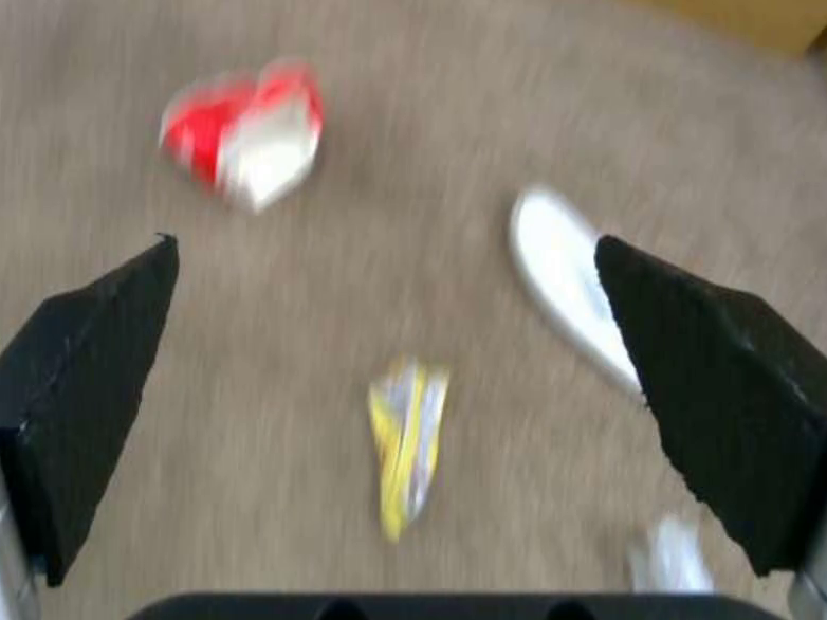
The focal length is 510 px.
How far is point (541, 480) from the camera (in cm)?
42.3
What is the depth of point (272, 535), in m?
0.37
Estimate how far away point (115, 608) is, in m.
0.33
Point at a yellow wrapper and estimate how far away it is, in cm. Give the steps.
Pixel: (408, 439)
Edge pixels: (376, 447), (437, 456)
Span in pixels = sqrt((437 - 376)**2 + (456 - 447)**2) = 62 px
Physical span ~ 5.2 cm
Distance from the camera = focal length * physical span / span in pixels = 510 * 5.2 / 62 = 42.8 cm
